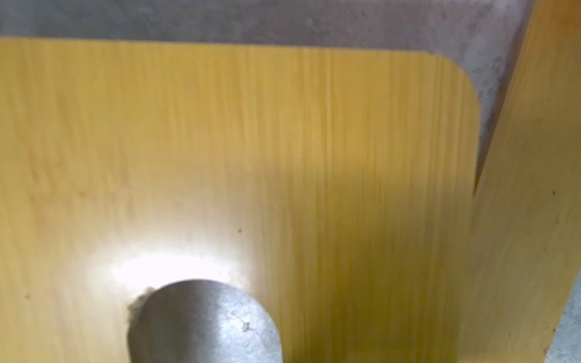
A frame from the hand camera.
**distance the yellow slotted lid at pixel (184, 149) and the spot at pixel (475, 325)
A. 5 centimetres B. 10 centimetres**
B

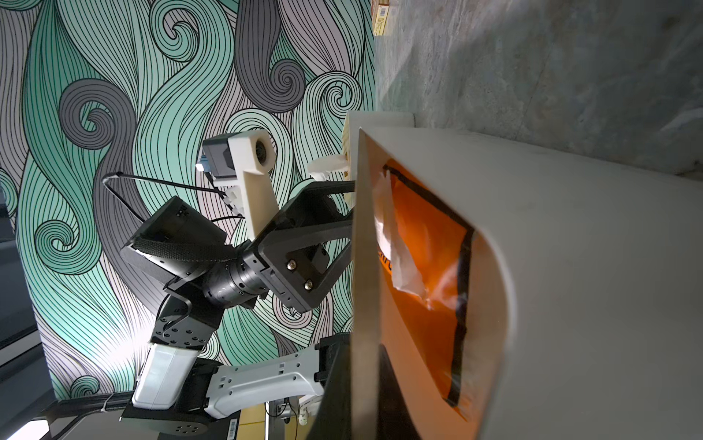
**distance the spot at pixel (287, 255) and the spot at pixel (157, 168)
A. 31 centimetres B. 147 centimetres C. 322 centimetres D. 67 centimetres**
D

